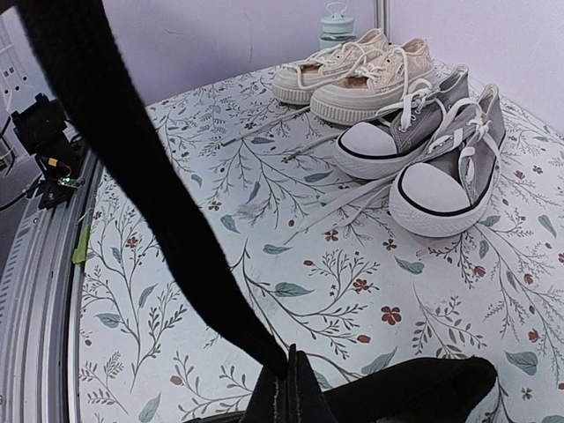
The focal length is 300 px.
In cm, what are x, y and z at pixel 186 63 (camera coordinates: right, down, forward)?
(-22.0, -33.3, 60.3)

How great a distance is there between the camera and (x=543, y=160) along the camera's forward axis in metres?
0.302

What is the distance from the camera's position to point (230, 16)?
1.845 feet

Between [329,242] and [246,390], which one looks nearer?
[246,390]

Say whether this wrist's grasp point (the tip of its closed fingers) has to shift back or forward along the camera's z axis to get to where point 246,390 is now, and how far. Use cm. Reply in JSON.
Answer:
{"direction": "forward", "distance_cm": 9.5}

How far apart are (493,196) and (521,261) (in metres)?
0.085

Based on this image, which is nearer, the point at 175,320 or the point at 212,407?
the point at 212,407

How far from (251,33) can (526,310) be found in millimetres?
701

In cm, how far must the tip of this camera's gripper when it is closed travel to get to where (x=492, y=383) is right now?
10.7

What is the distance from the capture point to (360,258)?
9.98 inches

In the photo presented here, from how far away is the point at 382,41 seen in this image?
460mm

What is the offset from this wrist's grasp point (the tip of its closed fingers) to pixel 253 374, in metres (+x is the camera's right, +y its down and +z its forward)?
(-0.023, 0.068, 0.103)

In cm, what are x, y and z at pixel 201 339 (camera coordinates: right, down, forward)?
(-6.6, 10.4, 22.0)

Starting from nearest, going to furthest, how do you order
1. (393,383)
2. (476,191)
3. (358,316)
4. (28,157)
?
(393,383)
(358,316)
(476,191)
(28,157)

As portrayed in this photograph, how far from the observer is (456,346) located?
18.4cm

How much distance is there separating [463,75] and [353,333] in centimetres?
36.7

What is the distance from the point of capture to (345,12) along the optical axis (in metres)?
0.636

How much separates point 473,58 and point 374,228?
1.541 feet

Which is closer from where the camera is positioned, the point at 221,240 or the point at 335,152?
the point at 221,240

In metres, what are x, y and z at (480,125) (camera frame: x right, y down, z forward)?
(0.208, -0.089, 0.262)

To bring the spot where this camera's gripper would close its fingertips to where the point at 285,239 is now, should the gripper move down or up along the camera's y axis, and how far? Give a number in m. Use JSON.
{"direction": "up", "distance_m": 0.025}

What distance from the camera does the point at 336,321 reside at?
0.218 meters

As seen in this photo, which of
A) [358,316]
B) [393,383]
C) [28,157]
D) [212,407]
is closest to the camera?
[393,383]

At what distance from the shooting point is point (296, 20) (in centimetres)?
61.5

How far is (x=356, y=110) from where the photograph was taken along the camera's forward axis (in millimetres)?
366

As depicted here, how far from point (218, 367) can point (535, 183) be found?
395 millimetres

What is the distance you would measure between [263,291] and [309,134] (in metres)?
0.233
